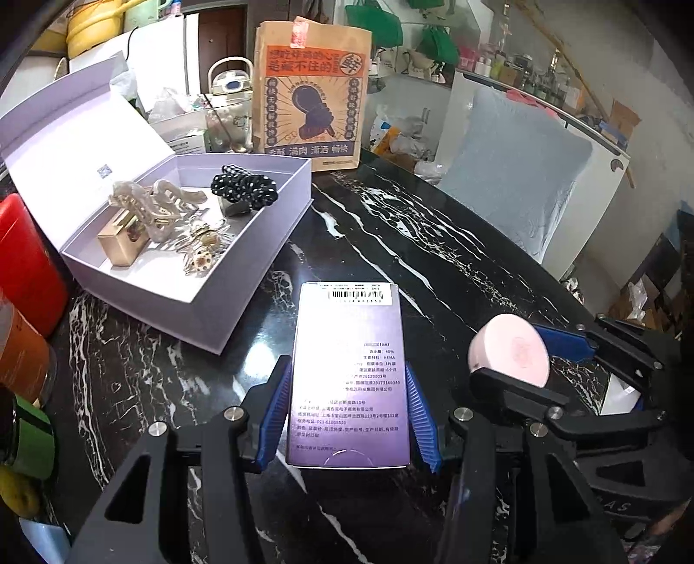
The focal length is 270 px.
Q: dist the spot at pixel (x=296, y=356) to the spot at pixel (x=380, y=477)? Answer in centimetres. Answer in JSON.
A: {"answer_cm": 9.7}
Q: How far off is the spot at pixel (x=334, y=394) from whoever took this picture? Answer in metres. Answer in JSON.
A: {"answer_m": 0.105}
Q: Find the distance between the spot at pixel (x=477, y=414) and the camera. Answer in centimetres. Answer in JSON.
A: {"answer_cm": 7.4}
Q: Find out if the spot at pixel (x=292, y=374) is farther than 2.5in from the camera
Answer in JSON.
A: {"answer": true}
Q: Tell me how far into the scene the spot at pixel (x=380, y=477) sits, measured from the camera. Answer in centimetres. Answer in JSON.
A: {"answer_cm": 13.5}
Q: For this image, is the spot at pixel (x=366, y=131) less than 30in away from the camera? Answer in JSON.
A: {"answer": false}
